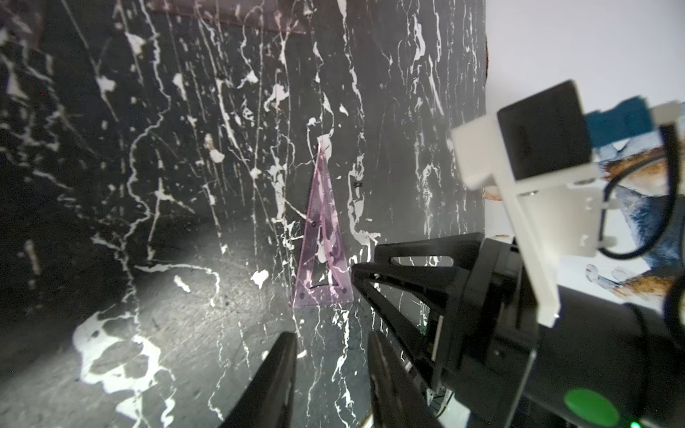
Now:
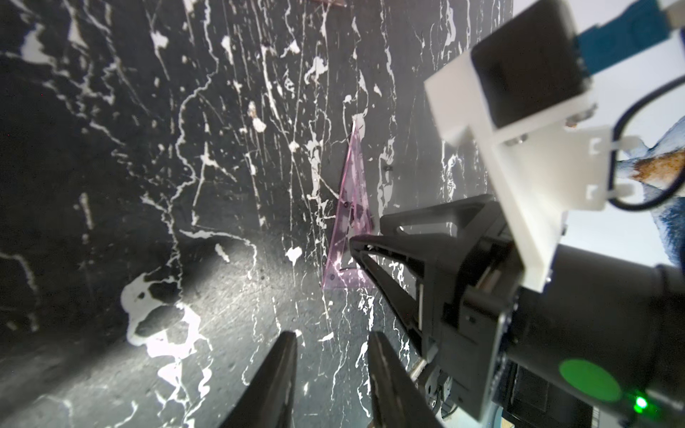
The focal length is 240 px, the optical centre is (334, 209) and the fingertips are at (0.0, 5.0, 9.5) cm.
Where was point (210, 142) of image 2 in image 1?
[164, 178]
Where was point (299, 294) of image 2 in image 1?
[268, 316]
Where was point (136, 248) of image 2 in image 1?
[88, 288]
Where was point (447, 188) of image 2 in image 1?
[423, 197]
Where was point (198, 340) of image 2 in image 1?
[159, 371]
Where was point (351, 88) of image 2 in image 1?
[315, 111]
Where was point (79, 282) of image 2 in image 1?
[26, 329]
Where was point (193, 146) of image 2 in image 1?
[147, 183]
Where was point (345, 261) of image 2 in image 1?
[315, 279]
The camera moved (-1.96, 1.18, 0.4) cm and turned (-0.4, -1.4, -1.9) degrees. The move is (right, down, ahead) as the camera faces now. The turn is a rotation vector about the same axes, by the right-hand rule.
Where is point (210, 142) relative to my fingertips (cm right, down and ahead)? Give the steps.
Same point in image 1: (164, 178)
Lens distortion: small
Corrected for the turn = (164, 178) rotated by (0.4, 1.4, 1.9) degrees = (174, 171)
Parallax in x = 174 - 210 = -36 px
Pixels from centre = 174 - 334 = -160 px
Depth = (focal length × move right - pixels from centre × move ahead) / parallax = (240 × (-1.96) - (-160) × 0.4) / (-36) = (-470.4 - (-64)) / (-36) = -406.4 / (-36) = 11.3 cm
Right of the camera ≈ -5.8 cm
Down from the camera ≈ -2.9 cm
From the fingertips = (right, down, depth) - fingertips = (-5.8, -2.9, 11.3) - (0.0, 5.0, 9.5) = (-5.8, -7.9, 1.8) cm
Would the fingertips close on that exact spot? no
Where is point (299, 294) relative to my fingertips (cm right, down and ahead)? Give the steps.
Same point in image 1: (268, 316)
Lens distortion: small
Corrected for the turn = (268, 316) rotated by (0.4, 1.4, 1.9) degrees = (271, 311)
Parallax in x = 271 - 299 = -28 px
Pixels from centre = 271 - 334 = -63 px
Depth = (focal length × move right - pixels from centre × move ahead) / parallax = (240 × (-1.96) - (-63) × 0.4) / (-28) = (-470.4 - (-25.2)) / (-28) = -445.2 / (-28) = 15.9 cm
Right of the camera ≈ -2.3 cm
Down from the camera ≈ 5.3 cm
From the fingertips = (right, down, depth) - fingertips = (-2.3, 5.3, 15.9) - (0.0, 5.0, 9.5) = (-2.3, 0.3, 6.4) cm
Would the fingertips close on that exact spot? no
